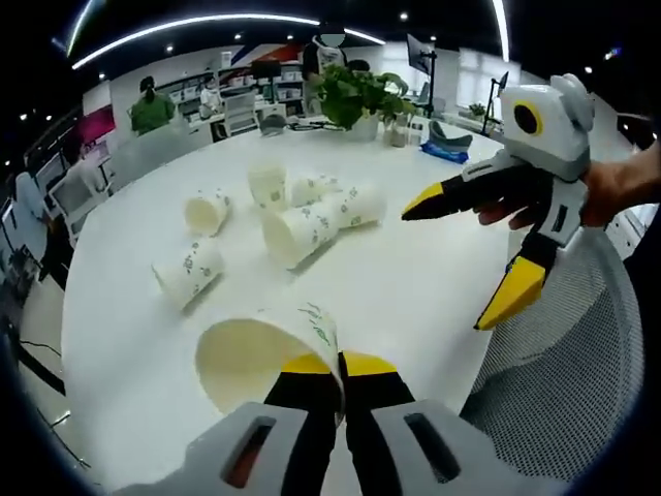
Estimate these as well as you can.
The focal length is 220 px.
Need depth of the potted plant at [356, 95] from the camera. -> 58.1 cm
Need depth of the white table at [413, 279] from the camera. -> 26.6 cm
Need depth of the point at [382, 92] from the camera. -> 59.6 cm
Need depth of the point at [202, 212] from the camera. -> 30.3 cm
Need depth of the point at [430, 268] from the camera. -> 27.9 cm
Need depth of the point at [281, 99] from the camera. -> 427.6 cm
Nearer to camera: the point at [312, 297], or the point at [394, 88]? -> the point at [312, 297]
